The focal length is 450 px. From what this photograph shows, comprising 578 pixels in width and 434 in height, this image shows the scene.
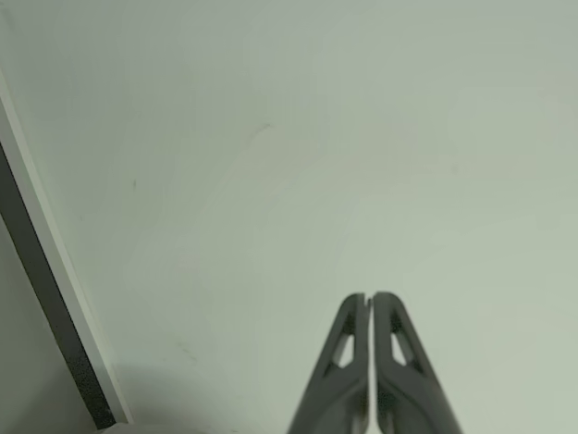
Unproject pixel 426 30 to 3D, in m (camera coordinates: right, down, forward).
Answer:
(0.152, -0.206, 0.502)

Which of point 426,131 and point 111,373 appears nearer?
point 426,131

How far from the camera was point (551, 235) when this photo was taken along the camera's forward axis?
0.573 m

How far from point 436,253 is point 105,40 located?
480 mm

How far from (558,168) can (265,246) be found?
402 millimetres

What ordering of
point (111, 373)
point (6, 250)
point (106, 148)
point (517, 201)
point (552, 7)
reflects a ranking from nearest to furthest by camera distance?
1. point (552, 7)
2. point (517, 201)
3. point (106, 148)
4. point (6, 250)
5. point (111, 373)

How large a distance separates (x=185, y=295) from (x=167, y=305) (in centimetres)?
3.7

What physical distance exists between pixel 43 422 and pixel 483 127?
78.4 centimetres

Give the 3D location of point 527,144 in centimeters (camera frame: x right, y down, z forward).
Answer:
(29.4, -9.2, 53.3)

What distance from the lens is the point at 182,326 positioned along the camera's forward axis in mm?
734

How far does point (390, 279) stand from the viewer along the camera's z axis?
2.101 ft

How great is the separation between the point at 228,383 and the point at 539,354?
52.6 cm

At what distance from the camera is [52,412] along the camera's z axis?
750 millimetres

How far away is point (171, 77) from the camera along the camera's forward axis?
571mm

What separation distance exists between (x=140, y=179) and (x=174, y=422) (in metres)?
0.475

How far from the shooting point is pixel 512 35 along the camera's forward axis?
489mm

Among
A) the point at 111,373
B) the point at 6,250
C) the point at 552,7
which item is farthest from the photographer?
the point at 111,373

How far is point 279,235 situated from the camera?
25.09 inches

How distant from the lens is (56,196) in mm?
664

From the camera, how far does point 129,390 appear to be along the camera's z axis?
81.6 cm

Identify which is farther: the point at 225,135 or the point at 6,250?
the point at 6,250

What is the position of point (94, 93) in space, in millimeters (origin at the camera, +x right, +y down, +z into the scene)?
(-228, -145, 594)

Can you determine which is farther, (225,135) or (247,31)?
(225,135)
